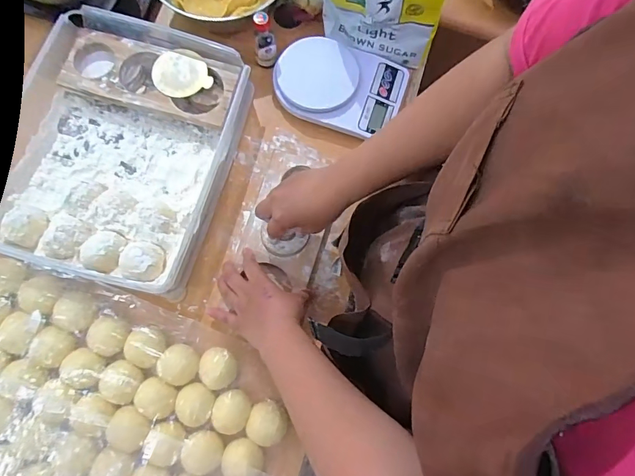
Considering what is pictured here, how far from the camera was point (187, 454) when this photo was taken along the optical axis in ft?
1.61

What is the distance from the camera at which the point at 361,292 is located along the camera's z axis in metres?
0.41

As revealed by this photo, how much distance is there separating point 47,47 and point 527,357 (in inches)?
28.42

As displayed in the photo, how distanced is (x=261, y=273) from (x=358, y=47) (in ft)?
1.30

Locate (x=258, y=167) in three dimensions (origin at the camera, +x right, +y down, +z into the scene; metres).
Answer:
(-0.089, -0.108, 0.610)

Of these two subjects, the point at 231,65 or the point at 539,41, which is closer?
the point at 539,41

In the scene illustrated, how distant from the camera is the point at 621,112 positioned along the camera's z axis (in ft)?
0.54

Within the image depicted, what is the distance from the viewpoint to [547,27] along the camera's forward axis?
289mm

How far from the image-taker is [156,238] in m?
0.55

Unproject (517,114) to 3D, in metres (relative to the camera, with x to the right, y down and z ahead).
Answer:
(0.102, -0.063, 0.204)

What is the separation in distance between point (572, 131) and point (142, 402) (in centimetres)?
53.0

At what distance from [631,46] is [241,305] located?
0.44m

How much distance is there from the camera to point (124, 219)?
55.0 cm

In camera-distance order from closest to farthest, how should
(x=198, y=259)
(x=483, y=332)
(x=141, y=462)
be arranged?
1. (x=483, y=332)
2. (x=141, y=462)
3. (x=198, y=259)

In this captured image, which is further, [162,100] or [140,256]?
[162,100]

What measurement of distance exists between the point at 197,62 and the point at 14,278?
0.39 meters

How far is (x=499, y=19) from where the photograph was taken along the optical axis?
688 mm

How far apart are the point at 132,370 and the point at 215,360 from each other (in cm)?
10.8

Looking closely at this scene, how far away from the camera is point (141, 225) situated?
1.783 feet

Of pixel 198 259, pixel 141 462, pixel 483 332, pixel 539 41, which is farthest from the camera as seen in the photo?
pixel 198 259

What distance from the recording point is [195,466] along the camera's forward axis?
49.1 centimetres

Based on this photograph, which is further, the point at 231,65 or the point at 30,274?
the point at 231,65

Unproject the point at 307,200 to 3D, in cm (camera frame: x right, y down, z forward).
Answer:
(-1.1, -4.3, 46.1)
